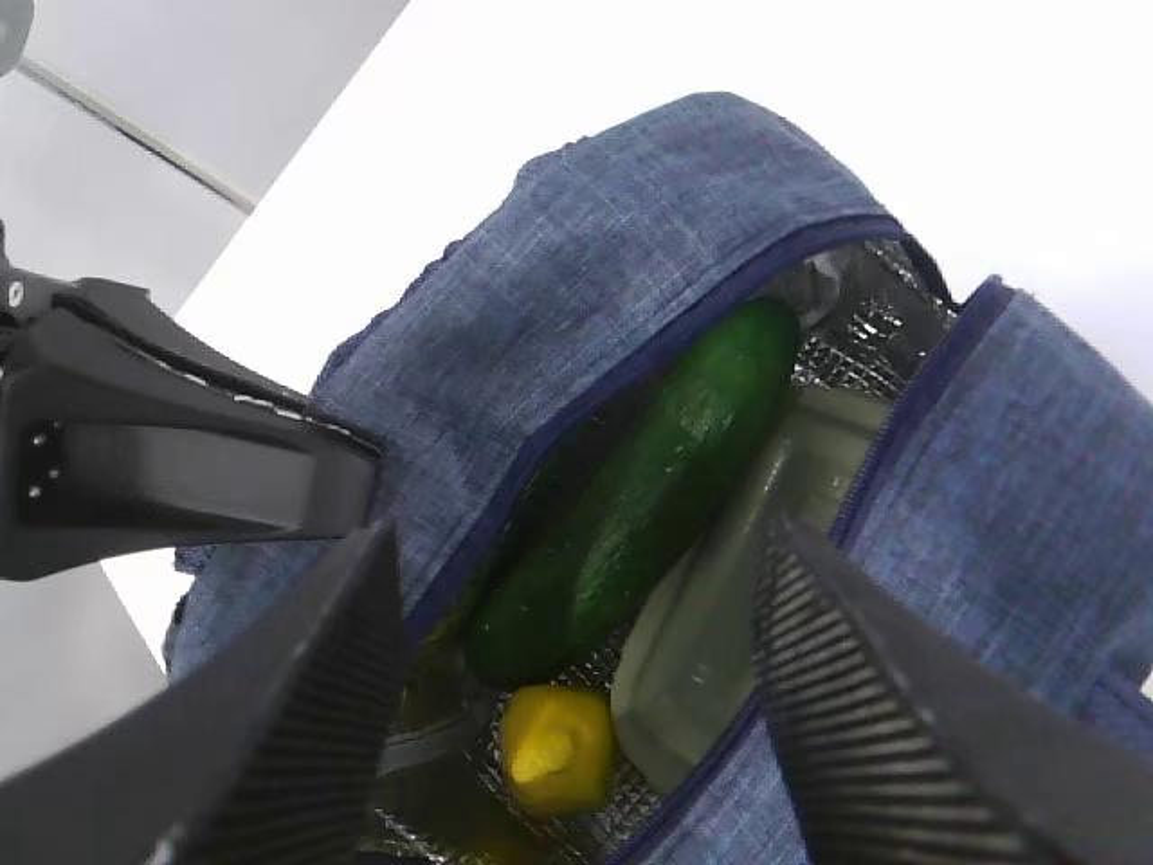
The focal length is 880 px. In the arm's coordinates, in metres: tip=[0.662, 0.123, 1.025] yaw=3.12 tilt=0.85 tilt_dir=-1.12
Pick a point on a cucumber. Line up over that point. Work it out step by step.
Cucumber: at (631, 496)
Going straight down, the gripper lands at: (857, 642)
Offset right in the image: about -0.028 m
Offset up in the image: about 0.031 m
Image right, in the arm's axes = (cos(yaw), sin(yaw)) = (cos(3.12), sin(3.12)) = (-1.000, 0.022)
Image up, in the arm's axes = (-sin(yaw), cos(yaw)) = (-0.022, -1.000)
Move = offset right * image right + offset up * image up = -0.028 * (-1.000, 0.022) + 0.031 * (-0.022, -1.000) = (0.027, -0.032) m
New position = tip + move = (0.662, 0.123) + (0.027, -0.032) = (0.689, 0.091) m
Distance to move = sqrt(0.027^2 + (-0.032)^2) = 0.042 m
Lined up before the move (within 0.02 m)? 0.042 >= 0.02, so no
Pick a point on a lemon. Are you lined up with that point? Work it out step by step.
Lemon: at (544, 743)
Going straight down, the gripper lands at: (857, 642)
Offset right in the image: about -0.064 m
Offset up in the image: about -0.027 m
Image right, in the arm's axes = (cos(yaw), sin(yaw)) = (cos(3.12), sin(3.12)) = (-1.000, 0.022)
Image up, in the arm's axes = (-sin(yaw), cos(yaw)) = (-0.022, -1.000)
Move = offset right * image right + offset up * image up = -0.064 * (-1.000, 0.022) + (-0.027) * (-0.022, -1.000) = (0.065, 0.026) m
New position = tip + move = (0.662, 0.123) + (0.065, 0.026) = (0.727, 0.149) m
Distance to move = sqrt(0.065^2 + 0.026^2) = 0.070 m
Lined up (within 0.02 m)? 0.070 >= 0.02, so no
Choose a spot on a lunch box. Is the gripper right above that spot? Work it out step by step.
Lunch box: at (721, 604)
Going straight down, the gripper lands at: (857, 642)
Offset right in the image: about -0.013 m
Offset up in the image: about 0.006 m
Image right, in the arm's axes = (cos(yaw), sin(yaw)) = (cos(3.12), sin(3.12)) = (-1.000, 0.022)
Image up, in the arm's axes = (-sin(yaw), cos(yaw)) = (-0.022, -1.000)
Move = offset right * image right + offset up * image up = -0.013 * (-1.000, 0.022) + 0.006 * (-0.022, -1.000) = (0.013, -0.006) m
New position = tip + move = (0.662, 0.123) + (0.013, -0.006) = (0.675, 0.117) m
Distance to move = sqrt(0.013^2 + (-0.006)^2) = 0.014 m
Lined up (within 0.02 m)? 0.014 < 0.02, so yes
